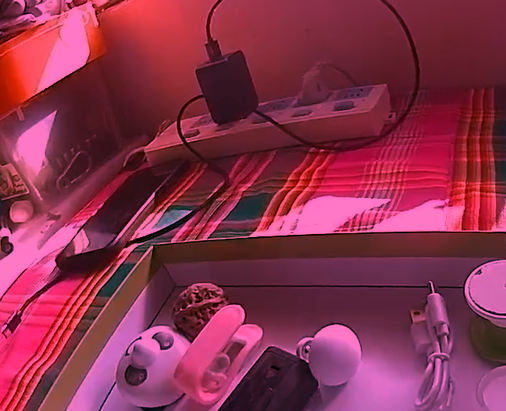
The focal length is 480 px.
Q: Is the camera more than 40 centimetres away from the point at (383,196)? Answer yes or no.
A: no
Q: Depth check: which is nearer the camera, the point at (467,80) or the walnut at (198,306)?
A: the walnut at (198,306)
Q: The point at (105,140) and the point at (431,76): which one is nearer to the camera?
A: the point at (431,76)
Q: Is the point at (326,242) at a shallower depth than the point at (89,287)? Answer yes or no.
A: yes
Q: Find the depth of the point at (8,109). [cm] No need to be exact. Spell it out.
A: fifty centimetres
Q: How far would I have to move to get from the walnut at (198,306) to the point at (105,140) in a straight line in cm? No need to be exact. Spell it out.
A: forty-eight centimetres
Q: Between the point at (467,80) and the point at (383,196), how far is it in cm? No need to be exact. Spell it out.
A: twenty-three centimetres
